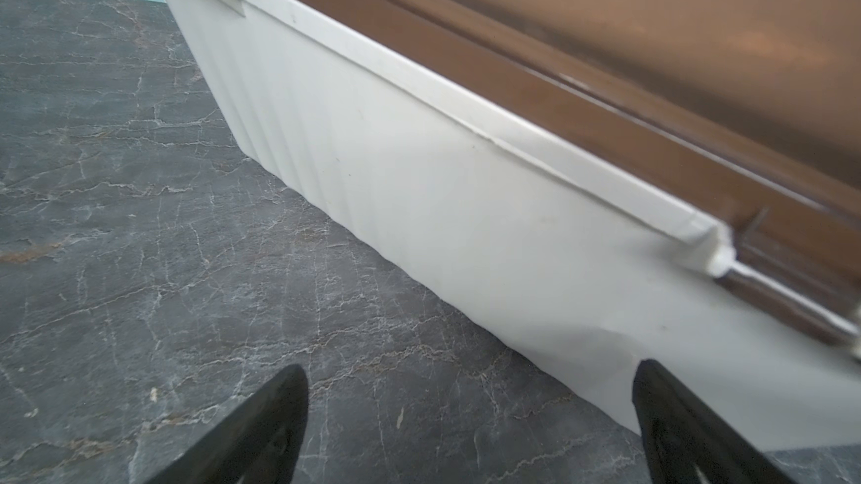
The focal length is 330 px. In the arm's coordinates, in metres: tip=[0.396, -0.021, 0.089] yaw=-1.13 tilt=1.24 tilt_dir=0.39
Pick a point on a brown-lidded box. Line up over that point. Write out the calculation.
Brown-lidded box: pixel (462, 223)
Going straight down, the gripper lands at: (442, 448)
Offset right in the picture: about -0.005 m (measured in the arm's xy plane; from this camera angle, the point appears right of the landing spot)
Offset up in the picture: about 0.051 m
Picture right, in the arm's axes = (cos(yaw), sin(yaw)) = (cos(-1.13), sin(-1.13)) = (0.427, -0.904)
Picture up, in the arm's axes = (-sin(yaw), cos(yaw)) = (0.904, 0.427)
Move = offset right * picture right + offset up * picture up = -0.005 * (0.427, -0.904) + 0.051 * (0.904, 0.427) = (0.044, 0.026) m
Target = tip + move = (0.396, -0.021) + (0.044, 0.026) = (0.440, 0.005) m
Distance to move = sqrt(0.044^2 + 0.026^2) = 0.051 m
Lined up already (within 0.02 m)? 0.051 >= 0.02, so no
